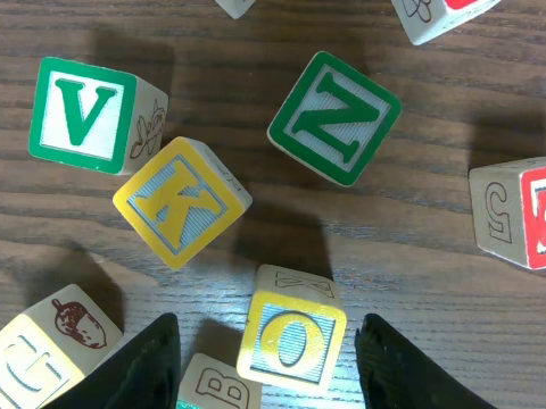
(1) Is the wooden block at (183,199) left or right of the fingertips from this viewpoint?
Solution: left
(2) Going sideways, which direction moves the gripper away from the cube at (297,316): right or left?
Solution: left
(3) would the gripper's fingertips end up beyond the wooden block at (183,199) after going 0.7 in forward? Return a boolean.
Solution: false
